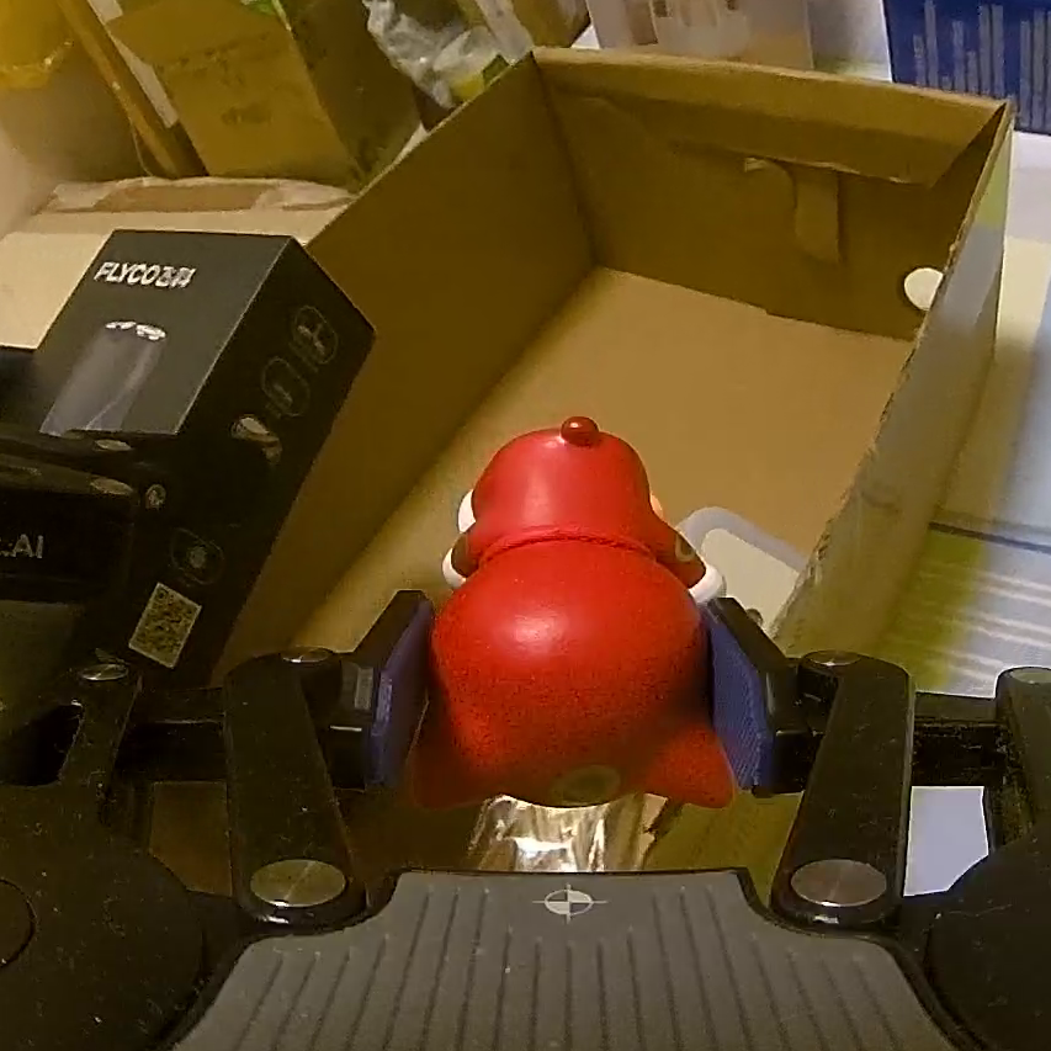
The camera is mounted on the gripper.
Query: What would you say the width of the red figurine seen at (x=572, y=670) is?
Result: approx. 3.7 centimeters
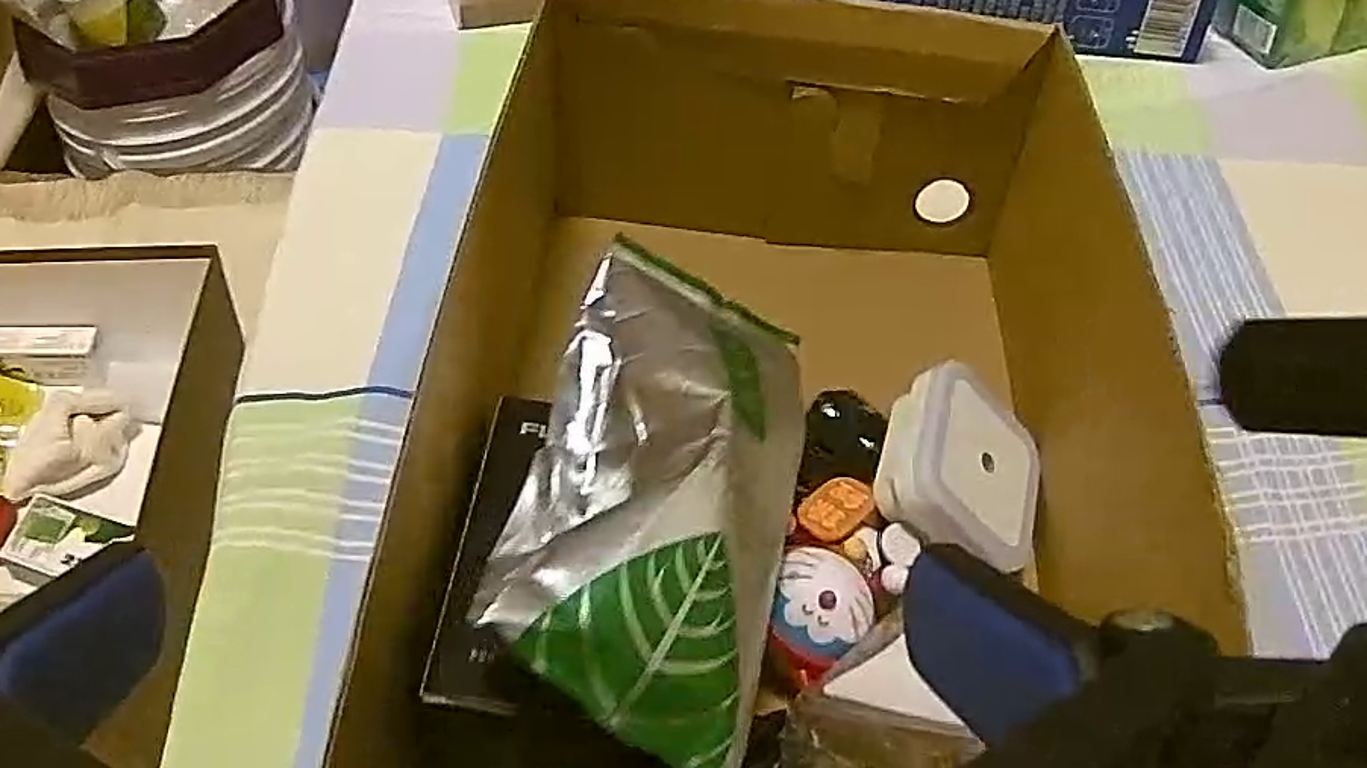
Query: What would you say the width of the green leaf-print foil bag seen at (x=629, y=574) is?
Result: approx. 7.2 centimeters
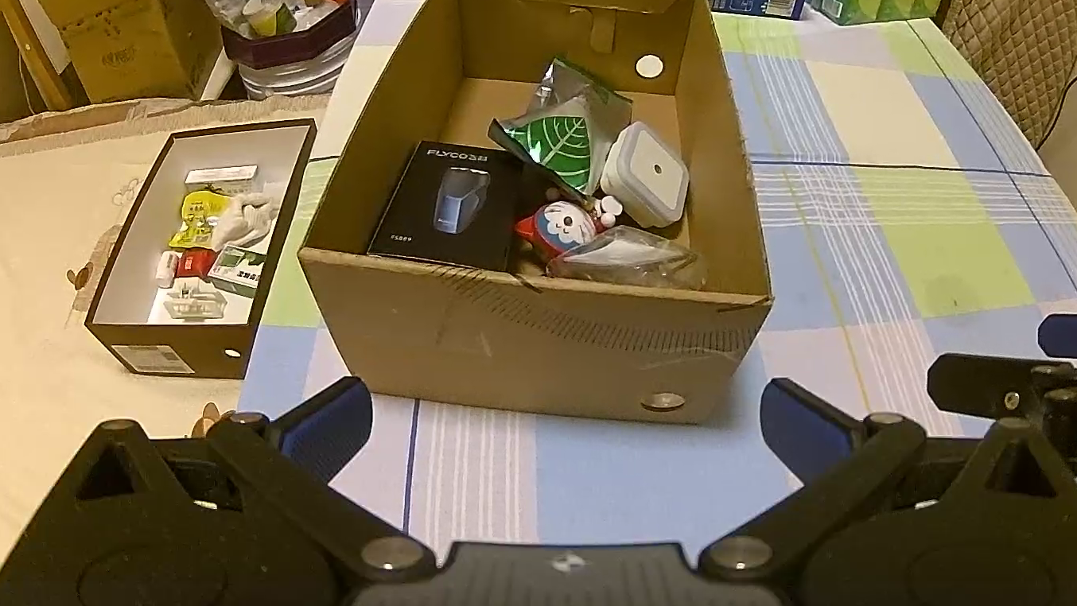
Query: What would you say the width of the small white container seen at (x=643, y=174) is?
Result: approx. 6.9 centimeters
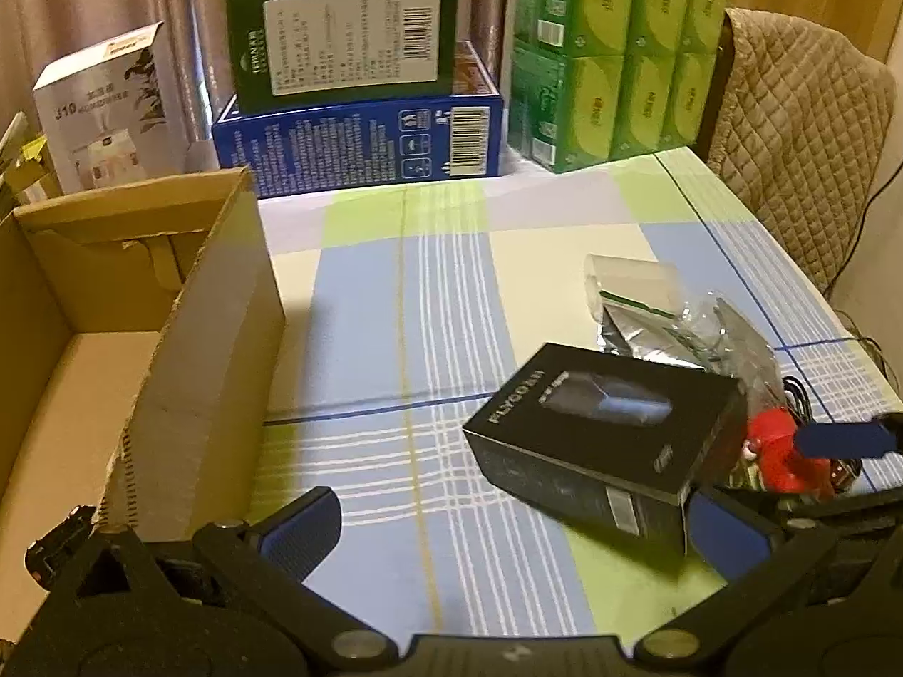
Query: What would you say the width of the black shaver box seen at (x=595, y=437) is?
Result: approx. 9.1 centimeters
